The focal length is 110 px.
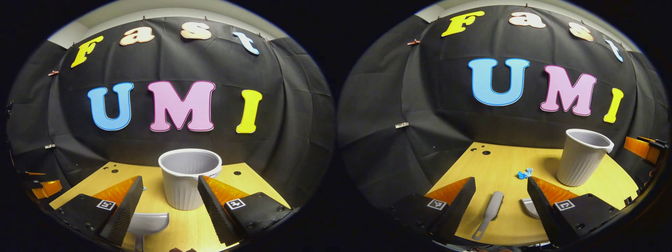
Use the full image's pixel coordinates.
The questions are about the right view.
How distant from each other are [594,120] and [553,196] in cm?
73.1

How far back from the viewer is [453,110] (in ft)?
2.169

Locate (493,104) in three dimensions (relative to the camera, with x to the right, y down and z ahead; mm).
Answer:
(-62, -136, 620)

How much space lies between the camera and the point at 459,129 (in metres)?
0.730

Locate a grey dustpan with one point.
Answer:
(528, 207)

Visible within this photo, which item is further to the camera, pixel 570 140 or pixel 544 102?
pixel 544 102

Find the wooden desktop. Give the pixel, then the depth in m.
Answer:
[495, 164], 0.591 m

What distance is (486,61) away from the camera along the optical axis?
50.4 cm

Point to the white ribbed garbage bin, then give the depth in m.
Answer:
[582, 157], 0.331 m

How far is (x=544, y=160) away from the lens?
2.099 feet

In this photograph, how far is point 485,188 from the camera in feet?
1.338

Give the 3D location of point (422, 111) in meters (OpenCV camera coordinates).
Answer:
(-0.542, -0.116, 0.596)

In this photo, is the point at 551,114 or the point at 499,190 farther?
the point at 551,114

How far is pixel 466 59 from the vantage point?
19.87 inches

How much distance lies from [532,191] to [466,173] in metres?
0.464

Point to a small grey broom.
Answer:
(490, 212)

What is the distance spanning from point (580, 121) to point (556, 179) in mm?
424

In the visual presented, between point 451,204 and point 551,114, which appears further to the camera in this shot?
point 551,114

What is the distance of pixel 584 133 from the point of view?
482 millimetres

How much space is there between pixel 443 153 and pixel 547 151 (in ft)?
2.548

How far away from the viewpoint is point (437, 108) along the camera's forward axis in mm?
655
